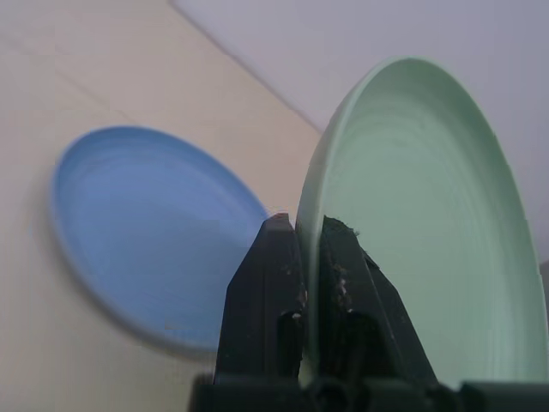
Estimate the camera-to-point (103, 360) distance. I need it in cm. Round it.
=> 18 cm.
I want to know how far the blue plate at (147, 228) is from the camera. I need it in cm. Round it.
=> 25 cm.
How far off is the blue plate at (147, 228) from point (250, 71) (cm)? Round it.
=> 49 cm.
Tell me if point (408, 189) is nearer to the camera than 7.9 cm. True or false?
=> False.
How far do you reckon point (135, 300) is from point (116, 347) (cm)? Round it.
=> 3 cm.
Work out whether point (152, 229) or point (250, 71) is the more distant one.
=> Point (250, 71).
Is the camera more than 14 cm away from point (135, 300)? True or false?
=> True.
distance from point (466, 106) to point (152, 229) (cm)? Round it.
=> 22 cm.
